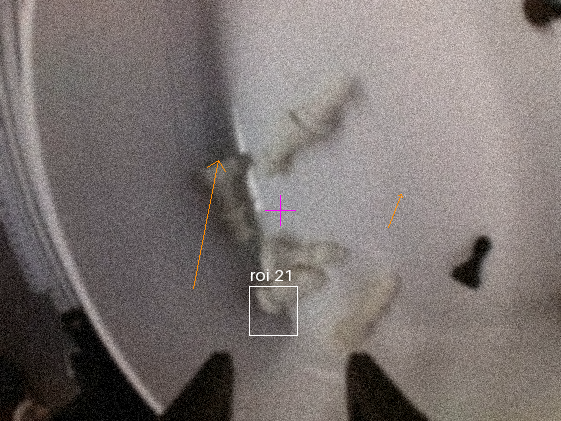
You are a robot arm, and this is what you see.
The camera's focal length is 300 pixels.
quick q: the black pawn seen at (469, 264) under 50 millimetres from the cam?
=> nope
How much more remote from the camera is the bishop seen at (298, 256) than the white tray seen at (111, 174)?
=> around 44 millimetres
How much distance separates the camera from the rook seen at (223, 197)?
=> around 134 millimetres
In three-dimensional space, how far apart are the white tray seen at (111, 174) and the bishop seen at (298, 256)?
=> around 89 millimetres
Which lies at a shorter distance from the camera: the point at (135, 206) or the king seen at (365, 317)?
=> the point at (135, 206)
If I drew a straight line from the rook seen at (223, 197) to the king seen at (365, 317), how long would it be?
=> around 91 millimetres
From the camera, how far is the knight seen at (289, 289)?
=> around 143 millimetres
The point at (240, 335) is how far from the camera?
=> around 139 millimetres
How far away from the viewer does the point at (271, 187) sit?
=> around 139 millimetres
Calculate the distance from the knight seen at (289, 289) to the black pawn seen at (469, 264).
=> around 87 millimetres
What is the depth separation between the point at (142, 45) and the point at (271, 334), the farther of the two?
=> around 50 millimetres
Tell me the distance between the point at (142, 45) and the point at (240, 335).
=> around 138 millimetres
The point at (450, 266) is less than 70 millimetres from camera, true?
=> nope
